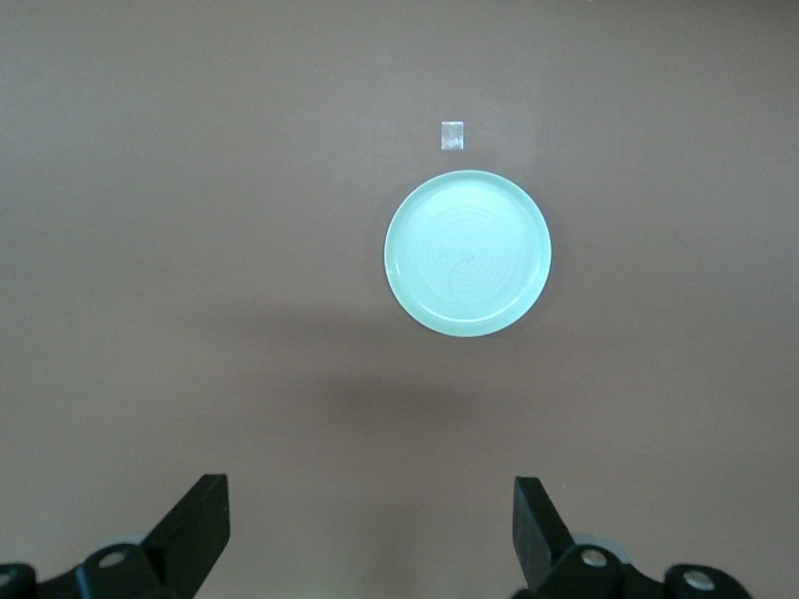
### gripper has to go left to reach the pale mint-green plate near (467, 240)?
Nope

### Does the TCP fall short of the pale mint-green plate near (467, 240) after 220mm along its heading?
Yep

